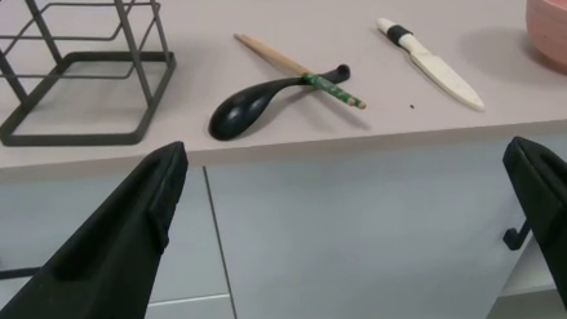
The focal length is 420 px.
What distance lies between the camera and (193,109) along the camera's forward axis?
404 millimetres

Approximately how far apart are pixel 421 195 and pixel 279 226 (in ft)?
0.503

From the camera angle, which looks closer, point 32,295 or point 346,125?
point 32,295

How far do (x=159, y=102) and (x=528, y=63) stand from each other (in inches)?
15.89

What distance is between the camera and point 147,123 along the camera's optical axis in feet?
1.254

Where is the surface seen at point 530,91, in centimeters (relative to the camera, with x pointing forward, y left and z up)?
(41.5, -25.3, 7.1)

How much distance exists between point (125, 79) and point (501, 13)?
0.503 m

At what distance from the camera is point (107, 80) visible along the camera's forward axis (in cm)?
45.1

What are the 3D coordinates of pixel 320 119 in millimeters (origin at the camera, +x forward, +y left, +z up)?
(384, -35, 36)

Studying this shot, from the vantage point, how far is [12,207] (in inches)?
15.43

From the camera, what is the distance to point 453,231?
1.588 ft

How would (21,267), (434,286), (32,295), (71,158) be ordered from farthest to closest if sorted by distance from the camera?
(434,286), (21,267), (71,158), (32,295)

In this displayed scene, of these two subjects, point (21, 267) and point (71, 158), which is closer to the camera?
point (71, 158)

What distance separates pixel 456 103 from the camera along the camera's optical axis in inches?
15.71

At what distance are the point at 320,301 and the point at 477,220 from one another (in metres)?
0.225

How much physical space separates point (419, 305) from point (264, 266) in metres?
0.259

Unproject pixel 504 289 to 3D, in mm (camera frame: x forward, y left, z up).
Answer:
(618, -343, -202)

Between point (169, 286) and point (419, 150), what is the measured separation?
1.035 feet

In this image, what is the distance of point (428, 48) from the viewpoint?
0.497 meters

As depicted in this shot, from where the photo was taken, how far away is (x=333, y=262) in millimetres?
495

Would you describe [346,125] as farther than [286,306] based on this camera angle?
No

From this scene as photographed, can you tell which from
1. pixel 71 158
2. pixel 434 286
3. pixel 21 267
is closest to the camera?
pixel 71 158

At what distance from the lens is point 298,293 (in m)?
0.530
